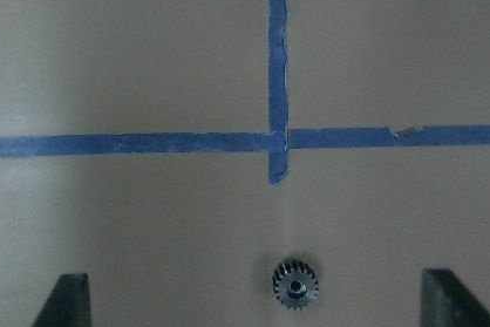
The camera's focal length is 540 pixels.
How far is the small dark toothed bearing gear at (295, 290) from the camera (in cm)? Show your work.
Actual size ≈ 2.5 cm
Edges: (295, 259), (295, 308)
Size in the image = 308 - 259 = 49 px
Depth = focal length · actual size / size in the image = 540 · 2.5 / 49 = 27.6 cm
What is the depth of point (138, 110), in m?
0.253
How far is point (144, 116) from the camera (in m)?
0.253
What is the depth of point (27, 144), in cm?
25.3
